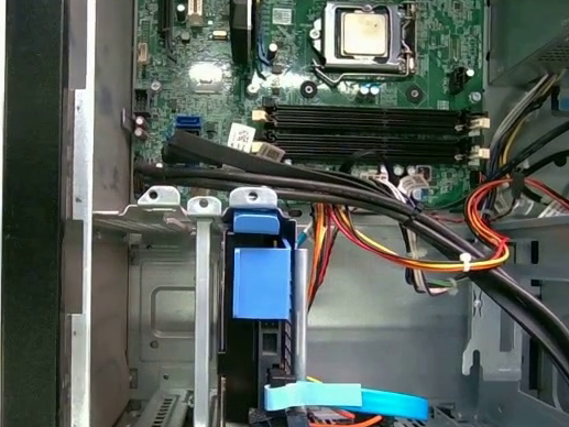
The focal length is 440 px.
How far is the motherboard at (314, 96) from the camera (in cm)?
30.7
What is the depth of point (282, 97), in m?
0.30
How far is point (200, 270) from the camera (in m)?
0.16
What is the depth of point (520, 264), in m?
0.27
